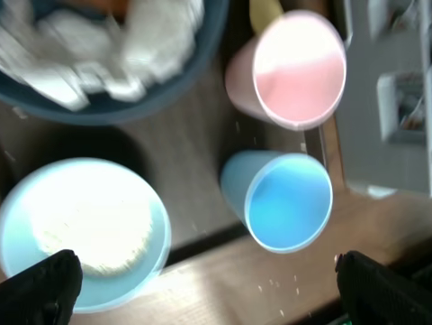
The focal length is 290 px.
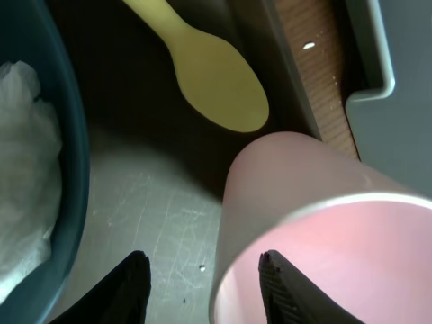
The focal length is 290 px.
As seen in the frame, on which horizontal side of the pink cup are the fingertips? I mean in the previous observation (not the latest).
left
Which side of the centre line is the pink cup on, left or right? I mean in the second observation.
right
